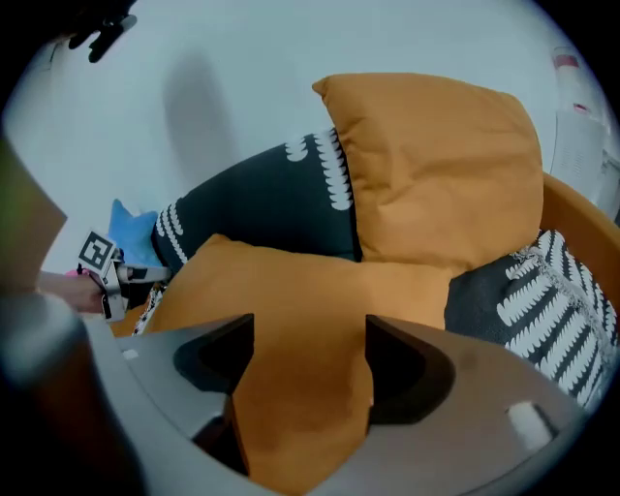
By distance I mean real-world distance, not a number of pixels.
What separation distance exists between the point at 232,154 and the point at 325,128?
24.9 centimetres

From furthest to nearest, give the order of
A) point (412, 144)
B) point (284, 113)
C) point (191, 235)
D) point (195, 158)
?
point (191, 235) → point (195, 158) → point (284, 113) → point (412, 144)

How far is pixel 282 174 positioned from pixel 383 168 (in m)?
0.211

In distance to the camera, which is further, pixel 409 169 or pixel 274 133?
pixel 274 133

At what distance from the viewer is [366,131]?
154 millimetres

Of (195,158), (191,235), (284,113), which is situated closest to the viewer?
(284,113)

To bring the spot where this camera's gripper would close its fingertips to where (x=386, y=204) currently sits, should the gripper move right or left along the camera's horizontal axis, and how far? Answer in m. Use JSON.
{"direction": "right", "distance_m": 0.114}

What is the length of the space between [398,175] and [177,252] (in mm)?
668

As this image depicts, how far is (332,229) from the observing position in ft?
1.083

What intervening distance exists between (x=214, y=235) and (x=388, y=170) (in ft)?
1.387

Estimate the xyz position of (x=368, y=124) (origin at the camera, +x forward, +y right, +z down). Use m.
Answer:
(0.147, 0.073, -0.155)

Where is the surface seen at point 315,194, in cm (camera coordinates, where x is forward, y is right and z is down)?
(30.3, 1.0, -11.1)

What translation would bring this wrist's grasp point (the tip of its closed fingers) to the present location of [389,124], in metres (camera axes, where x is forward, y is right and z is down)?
(0.029, 0.104, -0.203)

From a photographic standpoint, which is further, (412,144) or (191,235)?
(191,235)

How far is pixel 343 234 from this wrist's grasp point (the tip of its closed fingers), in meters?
0.253

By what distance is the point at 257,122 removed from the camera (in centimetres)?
27.8

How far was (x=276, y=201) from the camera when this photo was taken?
0.326 meters

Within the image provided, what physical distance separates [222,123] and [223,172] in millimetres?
132

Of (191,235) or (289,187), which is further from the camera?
(191,235)

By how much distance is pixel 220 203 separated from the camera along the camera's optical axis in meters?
0.352

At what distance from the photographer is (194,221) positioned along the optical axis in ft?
1.255

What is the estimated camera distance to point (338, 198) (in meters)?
0.297

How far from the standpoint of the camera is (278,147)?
11.30 inches

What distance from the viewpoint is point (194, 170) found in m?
0.350

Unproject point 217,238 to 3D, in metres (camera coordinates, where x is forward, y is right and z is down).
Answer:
(0.350, -0.248, -0.020)

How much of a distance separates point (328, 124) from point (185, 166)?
43.7 cm
